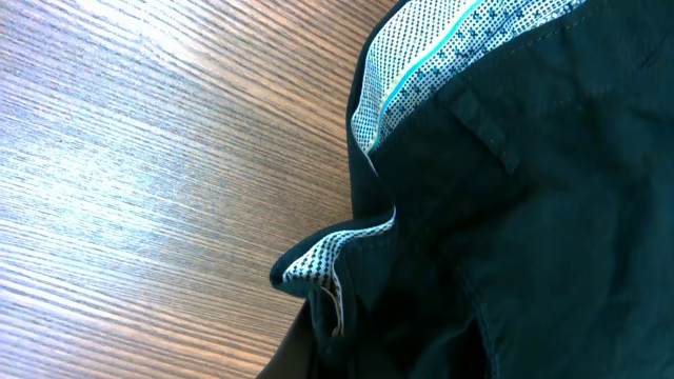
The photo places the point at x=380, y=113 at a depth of 5.8 in.
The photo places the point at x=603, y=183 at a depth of 6.9 in.
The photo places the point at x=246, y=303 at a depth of 7.2 in.
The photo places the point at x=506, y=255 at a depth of 7.2 in.
